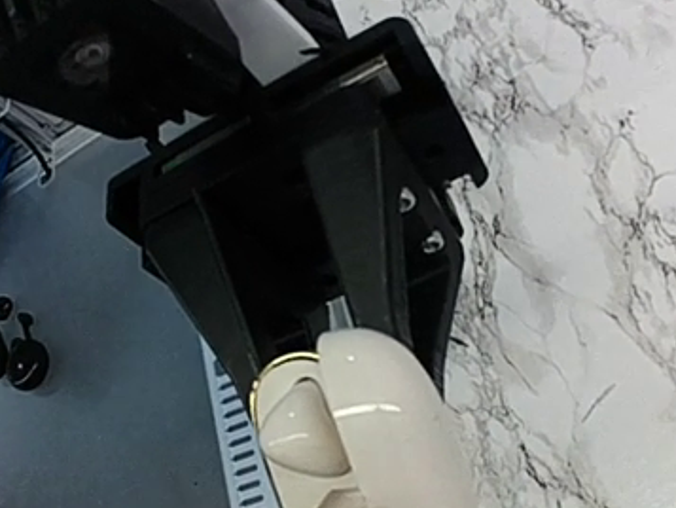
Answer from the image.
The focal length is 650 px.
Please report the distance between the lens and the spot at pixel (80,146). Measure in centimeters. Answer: Approximately 65.4 centimeters.
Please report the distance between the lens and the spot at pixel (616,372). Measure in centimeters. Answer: Approximately 35.6 centimeters.
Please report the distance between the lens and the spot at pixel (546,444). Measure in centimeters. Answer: Approximately 35.8 centimeters.
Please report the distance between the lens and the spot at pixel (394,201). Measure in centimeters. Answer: Approximately 14.7 centimeters.
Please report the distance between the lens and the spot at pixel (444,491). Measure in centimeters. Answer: Approximately 10.0 centimeters.
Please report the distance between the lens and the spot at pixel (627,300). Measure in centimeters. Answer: Approximately 36.8 centimeters.
